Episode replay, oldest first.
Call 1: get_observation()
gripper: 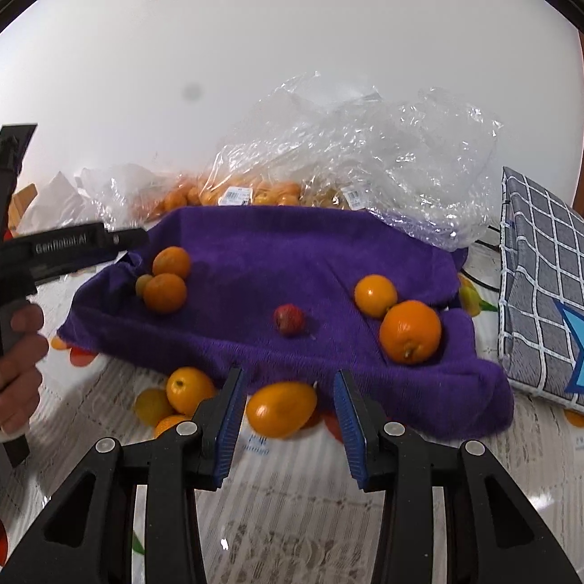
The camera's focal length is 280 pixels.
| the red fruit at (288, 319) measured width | 0.022 m |
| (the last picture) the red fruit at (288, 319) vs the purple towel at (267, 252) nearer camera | the red fruit |
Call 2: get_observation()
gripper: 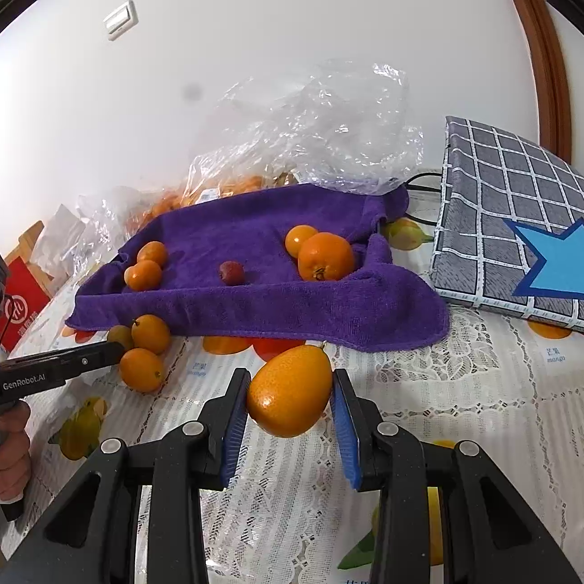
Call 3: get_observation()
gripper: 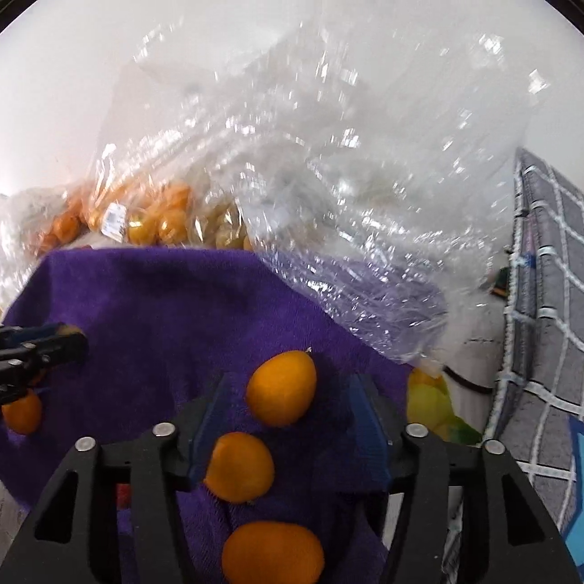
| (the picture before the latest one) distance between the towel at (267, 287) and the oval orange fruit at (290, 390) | 0.087 m |
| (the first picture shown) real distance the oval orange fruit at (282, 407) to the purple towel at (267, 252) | 0.195 m |
